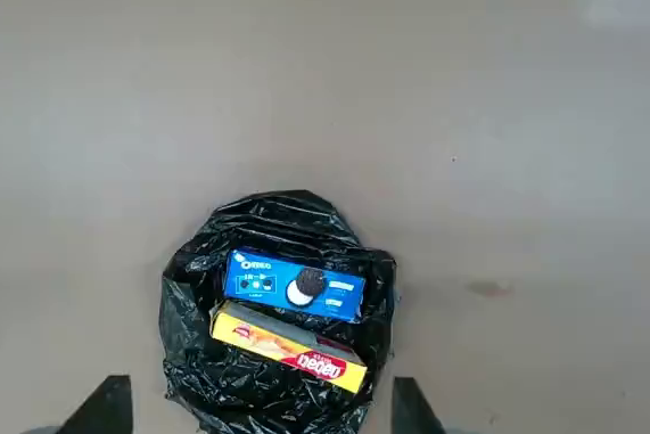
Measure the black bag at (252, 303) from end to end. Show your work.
True span ≈ 33.2 cm
Endpoints: (185, 244), (368, 406)
Span in pixels = √((368 - 185)² + (406 - 244)²) = 244 px
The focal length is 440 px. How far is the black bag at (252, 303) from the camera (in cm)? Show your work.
Distance from the camera = focal length · true span / span in pixels = 440 · 33.2 / 244 = 59.9 cm
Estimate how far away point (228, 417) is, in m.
0.60
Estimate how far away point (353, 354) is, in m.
0.58
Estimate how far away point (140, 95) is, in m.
0.59
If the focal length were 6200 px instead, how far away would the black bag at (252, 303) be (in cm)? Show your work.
Distance from the camera = focal length · true span / span in pixels = 6200 · 33.2 / 244 = 843.6 cm
